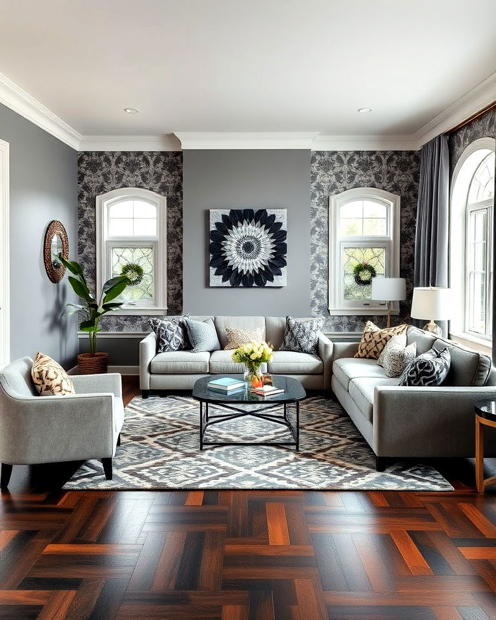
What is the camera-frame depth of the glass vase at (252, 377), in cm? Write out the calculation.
Edges: (260, 365), (260, 387)
Real span across the view ≈ 17.6 cm
Span in the image = 387 − 365 = 22 px
Focal length ≈ 530 px
Depth = focal length × real span / span in the image = 530 × 17.6 / 22 = 424.0 cm
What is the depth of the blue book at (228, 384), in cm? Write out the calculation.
Edges: (207, 384), (245, 384)
Real span across the view ≈ 29.3 cm
Span in the image = 245 − 207 = 38 px
Depth = focal length × real span / span in the image = 530 × 29.3 / 38 = 408.7 cm
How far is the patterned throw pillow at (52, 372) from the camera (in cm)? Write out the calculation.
Edges: (31, 378), (71, 378)
Real span across the view ≈ 25.7 cm
Span in the image = 71 − 31 = 40 px
Depth = focal length × real span / span in the image = 530 × 25.7 / 40 = 340.5 cm
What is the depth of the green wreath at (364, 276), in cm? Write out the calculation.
Edges: (364, 262), (364, 286)
Real span across the view ≈ 30.2 cm
Span in the image = 286 − 262 = 24 px
Depth = focal length × real span / span in the image = 530 × 30.2 / 24 = 666.9 cm
